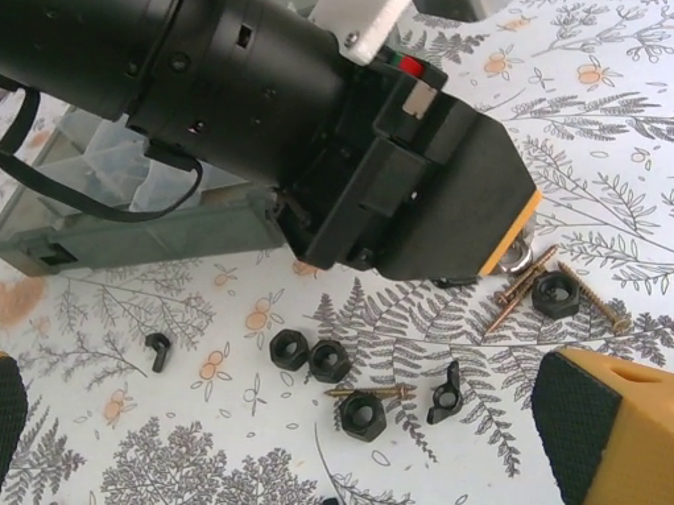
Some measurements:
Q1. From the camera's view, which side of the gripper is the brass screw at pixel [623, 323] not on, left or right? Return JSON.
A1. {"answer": "left"}

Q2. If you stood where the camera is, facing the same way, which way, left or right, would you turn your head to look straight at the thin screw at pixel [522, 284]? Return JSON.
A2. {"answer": "right"}

